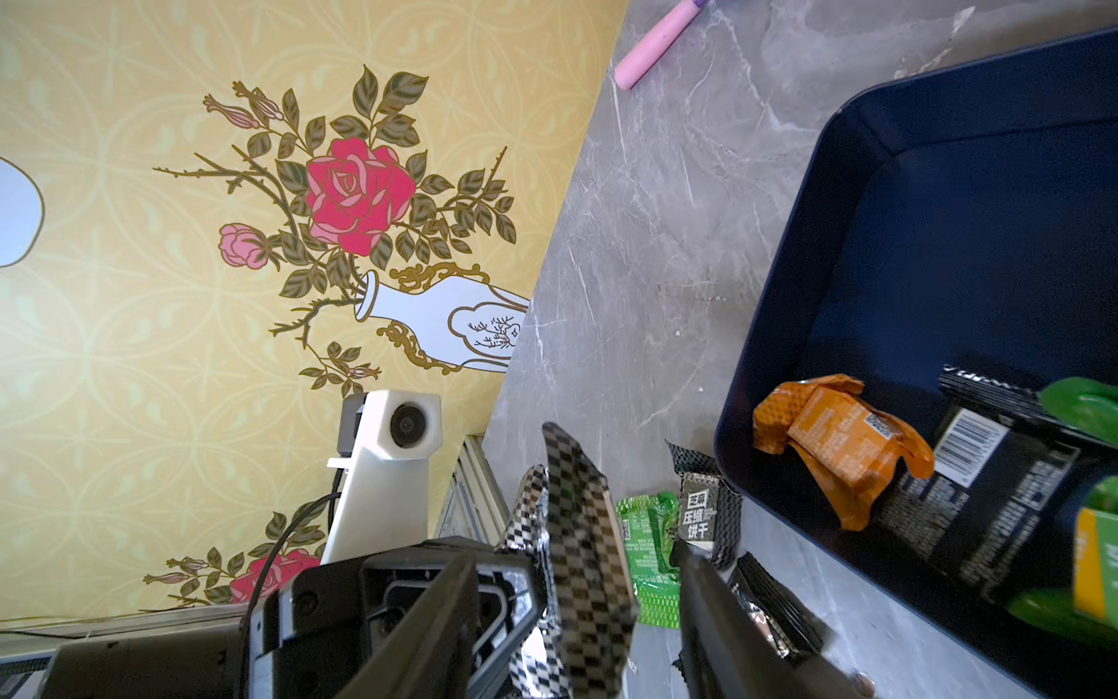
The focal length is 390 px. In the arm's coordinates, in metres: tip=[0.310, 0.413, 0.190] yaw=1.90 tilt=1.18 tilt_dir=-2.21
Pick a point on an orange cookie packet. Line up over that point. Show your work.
Orange cookie packet: pixel (848, 440)
Going straight down, the gripper lands at: (571, 576)
Error right in the picture: about 0.012 m
Error up in the picture: about 0.048 m
Picture right, in the arm's axes = (cos(yaw), sin(yaw)) = (cos(1.90), sin(1.90)) = (-0.323, 0.946)
Picture up, in the arm's axes = (-sin(yaw), cos(yaw)) = (-0.946, -0.323)
Move = error right * picture right + error up * picture up = 0.012 * (-0.323, 0.946) + 0.048 * (-0.946, -0.323) = (-0.049, -0.004) m
Goal = tip + move = (0.310, 0.413) + (-0.049, -0.004) = (0.261, 0.409) m
Distance to move = sqrt((-0.049)^2 + (-0.004)^2) = 0.049 m
Lined up to begin with (within 0.02 m)? 0.049 >= 0.02, so no
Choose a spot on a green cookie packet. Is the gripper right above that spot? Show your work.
Green cookie packet: pixel (646, 513)
Going straight down, the gripper lands at: (571, 576)
Error right in the picture: about -0.130 m (measured parallel to the ground, though from here the point appears right of the landing spot)
Error up in the picture: about 0.020 m
Picture right, in the arm's axes = (cos(yaw), sin(yaw)) = (cos(1.90), sin(1.90)) = (-0.323, 0.946)
Picture up, in the arm's axes = (-sin(yaw), cos(yaw)) = (-0.946, -0.323)
Move = error right * picture right + error up * picture up = -0.130 * (-0.323, 0.946) + 0.020 * (-0.946, -0.323) = (0.023, -0.129) m
Goal = tip + move = (0.310, 0.413) + (0.023, -0.129) = (0.333, 0.284) m
Distance to move = sqrt(0.023^2 + (-0.129)^2) = 0.131 m
Lined up (within 0.02 m)? 0.131 >= 0.02, so no
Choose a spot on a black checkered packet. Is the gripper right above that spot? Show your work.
Black checkered packet: pixel (689, 462)
Going straight down, the gripper lands at: (571, 576)
Error right in the picture: about -0.088 m (measured parallel to the ground, though from here the point appears right of the landing spot)
Error up in the picture: about 0.050 m
Picture right, in the arm's axes = (cos(yaw), sin(yaw)) = (cos(1.90), sin(1.90)) = (-0.323, 0.946)
Picture up, in the arm's axes = (-sin(yaw), cos(yaw)) = (-0.946, -0.323)
Move = error right * picture right + error up * picture up = -0.088 * (-0.323, 0.946) + 0.050 * (-0.946, -0.323) = (-0.019, -0.099) m
Goal = tip + move = (0.310, 0.413) + (-0.019, -0.099) = (0.291, 0.314) m
Distance to move = sqrt((-0.019)^2 + (-0.099)^2) = 0.101 m
Lined up (within 0.02 m)? 0.101 >= 0.02, so no
